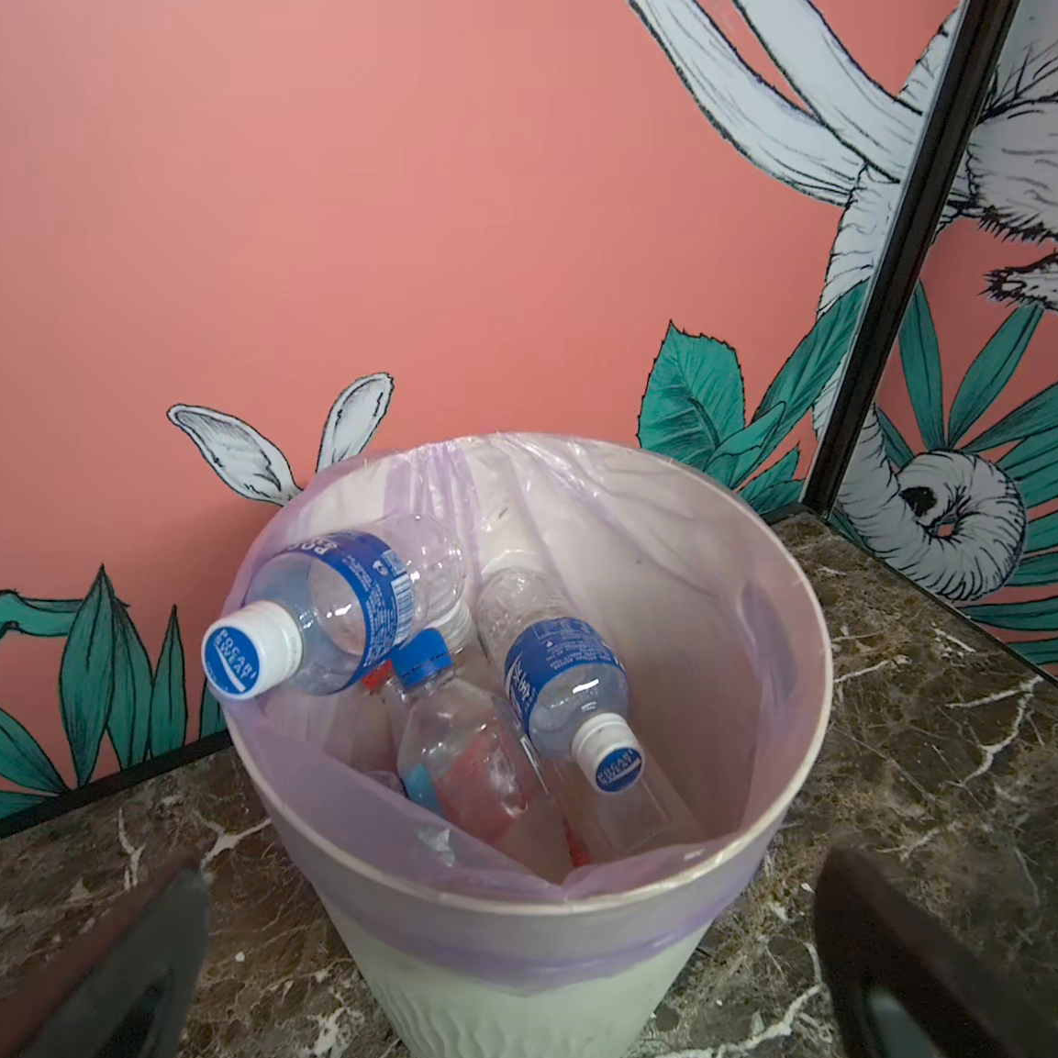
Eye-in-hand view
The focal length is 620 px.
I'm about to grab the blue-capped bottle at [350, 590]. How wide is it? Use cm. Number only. 6.1
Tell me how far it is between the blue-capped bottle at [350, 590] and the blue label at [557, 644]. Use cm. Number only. 12.5
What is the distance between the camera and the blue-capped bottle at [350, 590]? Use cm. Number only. 26.1
